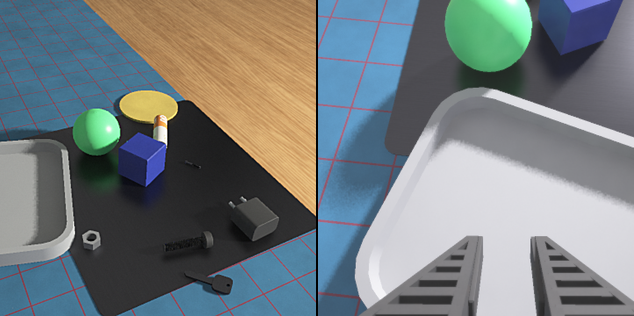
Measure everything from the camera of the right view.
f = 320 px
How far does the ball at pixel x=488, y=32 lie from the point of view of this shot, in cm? About 21.5 centimetres from the camera.
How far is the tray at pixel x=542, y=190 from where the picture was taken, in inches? 8.8 inches.
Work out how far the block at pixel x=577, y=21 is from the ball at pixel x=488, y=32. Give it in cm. That's roughly 7.6 centimetres.
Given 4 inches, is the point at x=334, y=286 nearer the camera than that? No.
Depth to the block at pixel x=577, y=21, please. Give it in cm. Approximately 23.8 centimetres.
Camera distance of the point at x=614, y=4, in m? Roughly 0.235 metres from the viewpoint.
